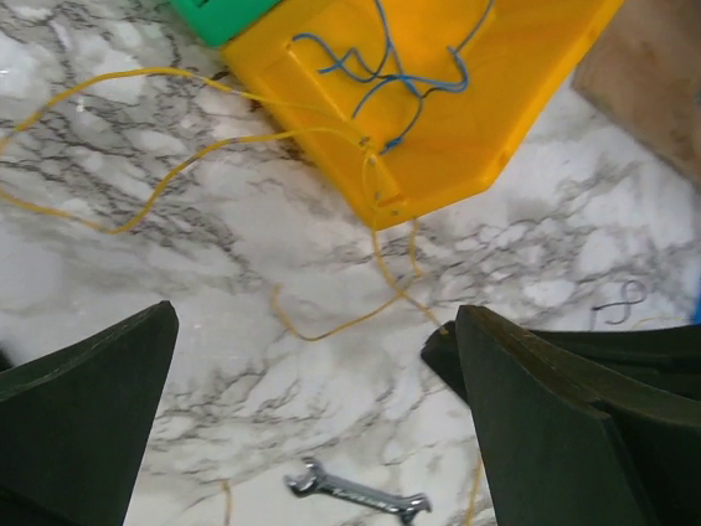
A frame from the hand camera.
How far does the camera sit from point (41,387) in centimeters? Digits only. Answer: 8.1
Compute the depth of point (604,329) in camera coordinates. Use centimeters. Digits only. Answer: 49.8
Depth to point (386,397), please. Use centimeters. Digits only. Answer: 34.1
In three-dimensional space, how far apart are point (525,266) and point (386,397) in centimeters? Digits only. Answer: 15.8
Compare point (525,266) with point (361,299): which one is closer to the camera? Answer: point (361,299)
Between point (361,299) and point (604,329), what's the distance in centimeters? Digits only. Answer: 31.9
